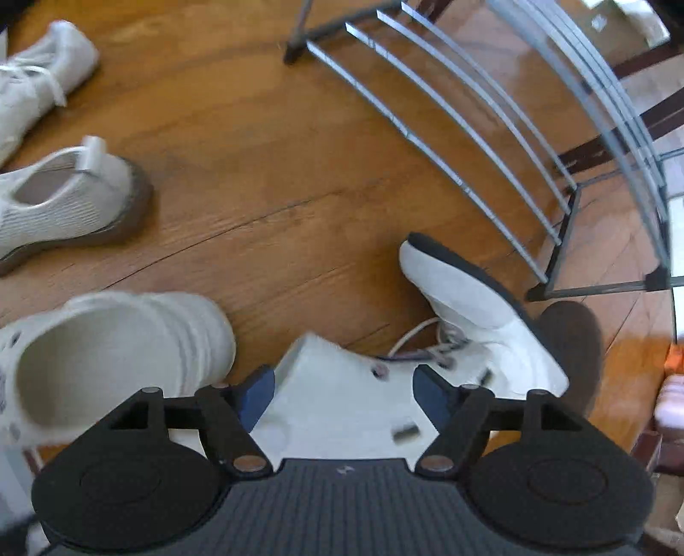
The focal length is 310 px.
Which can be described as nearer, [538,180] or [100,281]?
[100,281]

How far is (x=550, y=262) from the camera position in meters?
0.38

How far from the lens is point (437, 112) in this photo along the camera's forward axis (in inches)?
13.83

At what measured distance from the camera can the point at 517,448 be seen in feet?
0.18

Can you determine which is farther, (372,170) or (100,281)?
(372,170)

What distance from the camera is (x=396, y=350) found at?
11.96 inches

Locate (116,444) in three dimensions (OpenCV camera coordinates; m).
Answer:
(-0.050, 0.033, 0.052)

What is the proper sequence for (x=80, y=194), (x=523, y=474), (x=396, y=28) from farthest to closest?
(x=396, y=28), (x=80, y=194), (x=523, y=474)

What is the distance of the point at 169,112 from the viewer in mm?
252

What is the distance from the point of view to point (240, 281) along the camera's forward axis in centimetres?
26.6

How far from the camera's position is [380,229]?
1.016 feet

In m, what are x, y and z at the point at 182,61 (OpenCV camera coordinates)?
(-0.183, -0.267, 0.259)

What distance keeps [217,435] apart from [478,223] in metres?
0.36

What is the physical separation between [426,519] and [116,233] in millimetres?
291

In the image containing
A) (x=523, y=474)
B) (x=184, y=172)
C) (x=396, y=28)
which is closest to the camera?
(x=523, y=474)

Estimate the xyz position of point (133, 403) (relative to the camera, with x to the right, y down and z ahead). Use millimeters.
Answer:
(-59, 30, 72)

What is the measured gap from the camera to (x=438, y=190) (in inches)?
13.29

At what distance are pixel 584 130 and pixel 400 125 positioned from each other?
0.57 m

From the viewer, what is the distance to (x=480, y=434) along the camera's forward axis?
2.64 inches

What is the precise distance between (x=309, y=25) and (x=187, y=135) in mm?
238

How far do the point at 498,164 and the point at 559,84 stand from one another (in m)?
0.47

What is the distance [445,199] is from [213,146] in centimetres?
25.3
